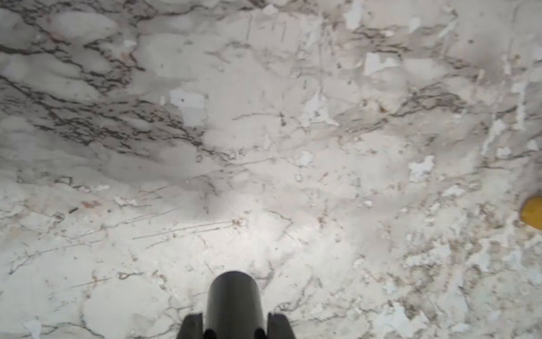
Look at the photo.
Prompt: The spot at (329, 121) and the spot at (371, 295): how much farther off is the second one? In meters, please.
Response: about 0.04m

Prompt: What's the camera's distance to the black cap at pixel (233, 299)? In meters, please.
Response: about 0.10m

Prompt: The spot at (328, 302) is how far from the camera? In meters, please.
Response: about 0.18m

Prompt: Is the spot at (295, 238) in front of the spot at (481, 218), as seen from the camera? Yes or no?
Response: yes

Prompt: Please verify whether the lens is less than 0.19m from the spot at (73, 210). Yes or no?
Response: yes

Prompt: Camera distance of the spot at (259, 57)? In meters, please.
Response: about 0.13m

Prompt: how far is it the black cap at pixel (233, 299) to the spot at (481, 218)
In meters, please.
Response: about 0.16m

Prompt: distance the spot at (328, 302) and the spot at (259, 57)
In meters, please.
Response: about 0.13m

